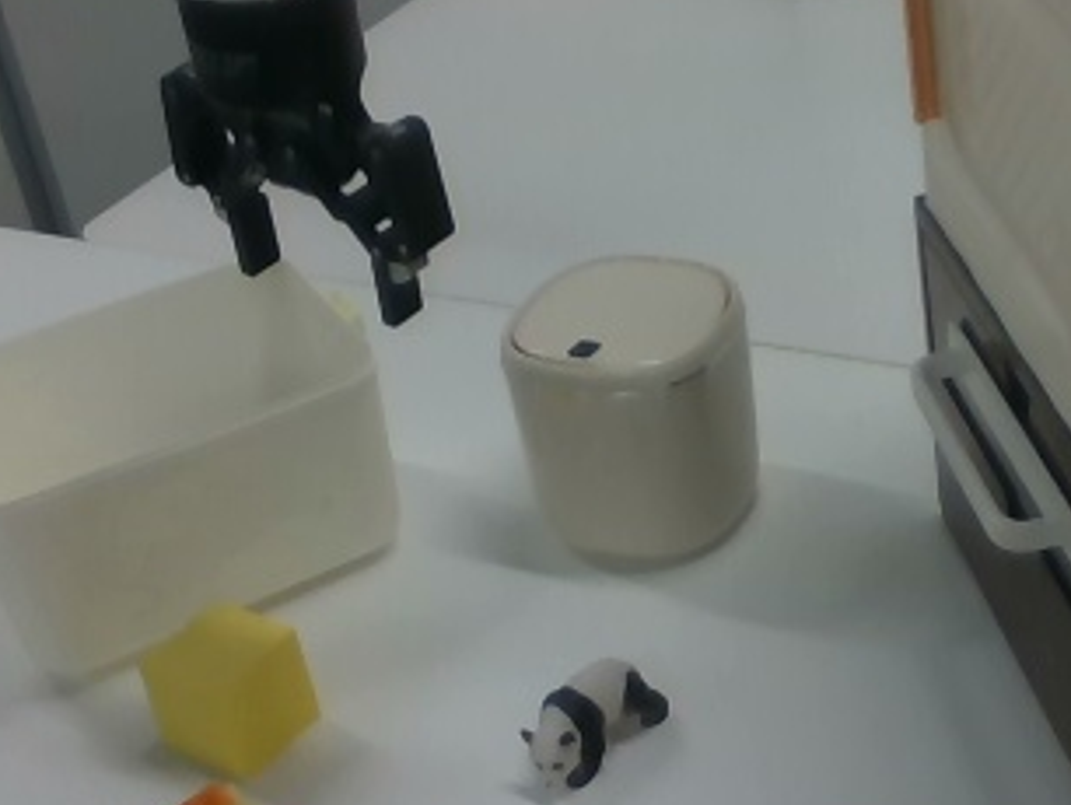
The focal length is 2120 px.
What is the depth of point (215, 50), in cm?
90.1
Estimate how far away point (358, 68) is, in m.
0.930
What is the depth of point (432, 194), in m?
0.940
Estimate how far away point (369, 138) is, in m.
0.926
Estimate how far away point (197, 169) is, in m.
1.001
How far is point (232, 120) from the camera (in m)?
0.964
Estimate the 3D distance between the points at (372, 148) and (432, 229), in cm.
5.0
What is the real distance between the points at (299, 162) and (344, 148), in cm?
2.3
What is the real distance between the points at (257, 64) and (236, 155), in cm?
7.8
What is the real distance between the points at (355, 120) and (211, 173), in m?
0.106
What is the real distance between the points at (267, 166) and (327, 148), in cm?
4.6
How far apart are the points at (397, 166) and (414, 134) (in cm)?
1.7
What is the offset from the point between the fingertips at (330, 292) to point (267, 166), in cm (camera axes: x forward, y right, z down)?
-4.5, -2.1, -5.4
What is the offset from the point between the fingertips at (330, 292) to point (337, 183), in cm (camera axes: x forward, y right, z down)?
-6.0, 1.4, -4.4
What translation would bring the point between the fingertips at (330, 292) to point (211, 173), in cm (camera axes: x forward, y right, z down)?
-0.6, -5.5, -5.6
